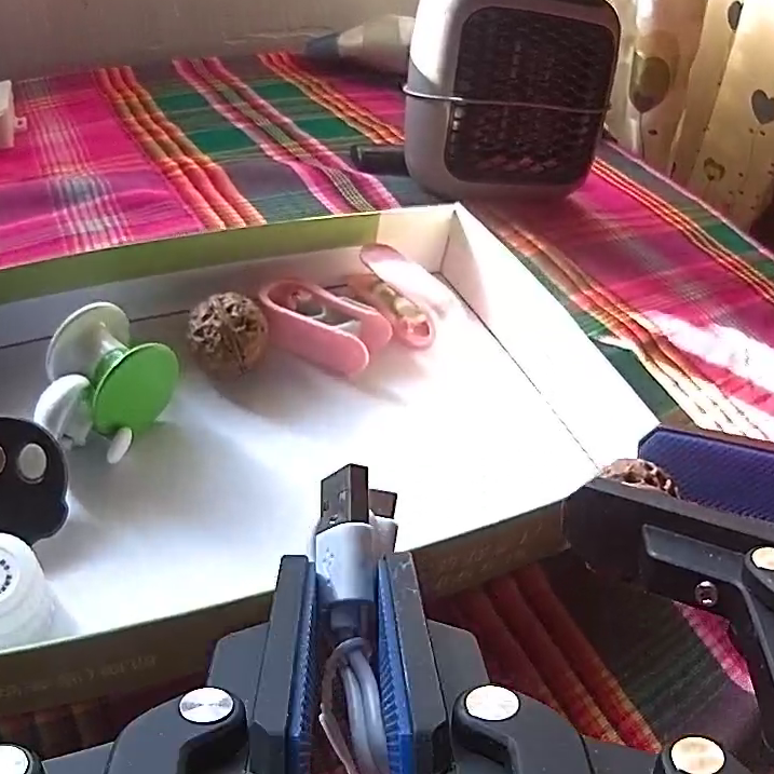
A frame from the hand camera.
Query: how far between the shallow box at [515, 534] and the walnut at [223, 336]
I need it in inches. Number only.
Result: 4.5
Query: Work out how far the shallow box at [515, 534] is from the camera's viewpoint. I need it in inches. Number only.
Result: 6.8
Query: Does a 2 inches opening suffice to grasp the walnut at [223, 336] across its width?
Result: Yes
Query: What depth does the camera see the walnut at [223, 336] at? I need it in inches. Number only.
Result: 8.7
